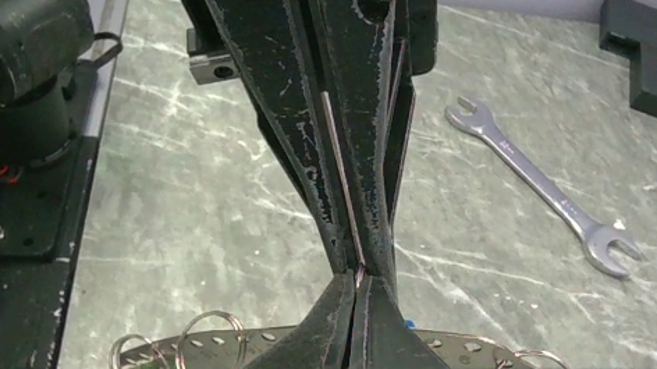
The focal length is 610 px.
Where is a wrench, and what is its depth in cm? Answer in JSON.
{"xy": [471, 121], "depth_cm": 57.4}
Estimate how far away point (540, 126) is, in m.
0.601
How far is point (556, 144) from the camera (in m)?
0.589
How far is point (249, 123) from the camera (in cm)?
51.4
